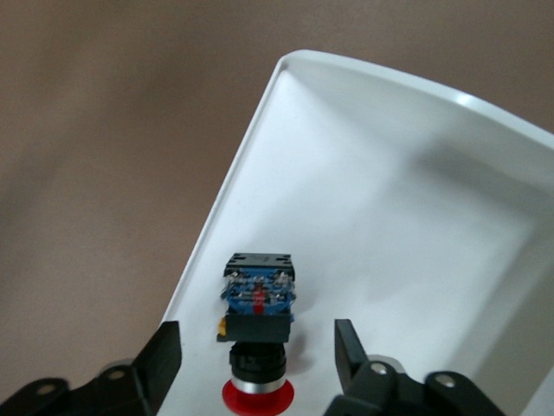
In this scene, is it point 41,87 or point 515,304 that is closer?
point 515,304

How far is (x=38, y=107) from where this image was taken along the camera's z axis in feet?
1.062

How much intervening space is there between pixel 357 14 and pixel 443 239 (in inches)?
9.07

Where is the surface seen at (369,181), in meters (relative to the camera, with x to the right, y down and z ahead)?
(0.050, -0.015, 0.187)

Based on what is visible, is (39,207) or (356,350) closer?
(356,350)

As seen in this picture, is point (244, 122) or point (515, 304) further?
point (244, 122)

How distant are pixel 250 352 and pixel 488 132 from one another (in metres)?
0.144

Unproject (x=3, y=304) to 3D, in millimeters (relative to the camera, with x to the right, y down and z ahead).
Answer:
(-294, 101, 354)

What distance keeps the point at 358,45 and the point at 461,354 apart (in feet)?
0.876

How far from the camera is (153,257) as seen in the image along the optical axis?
1.125 ft

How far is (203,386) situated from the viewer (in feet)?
0.661

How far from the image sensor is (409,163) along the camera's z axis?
181mm

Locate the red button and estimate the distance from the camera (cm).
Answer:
(257, 299), 16.6 cm

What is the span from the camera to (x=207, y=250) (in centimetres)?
18.7

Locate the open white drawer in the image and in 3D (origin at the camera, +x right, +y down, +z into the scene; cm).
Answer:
(415, 217), at (7.7, 0.4, 18.9)

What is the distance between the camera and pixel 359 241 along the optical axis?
0.633 feet

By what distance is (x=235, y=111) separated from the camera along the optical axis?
0.322m

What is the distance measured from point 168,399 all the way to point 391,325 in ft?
0.471

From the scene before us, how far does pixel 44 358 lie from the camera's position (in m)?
0.360
